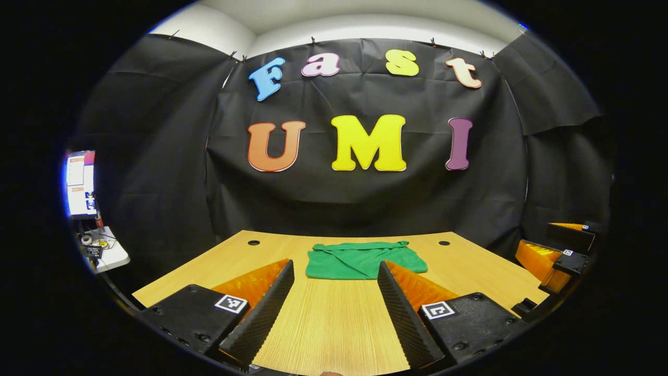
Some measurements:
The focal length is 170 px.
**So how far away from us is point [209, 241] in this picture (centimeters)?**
75.6 centimetres.

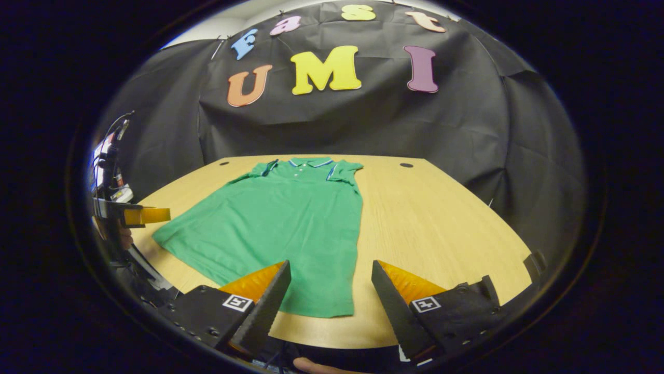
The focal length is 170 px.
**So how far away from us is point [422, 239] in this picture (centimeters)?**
24.2 centimetres.

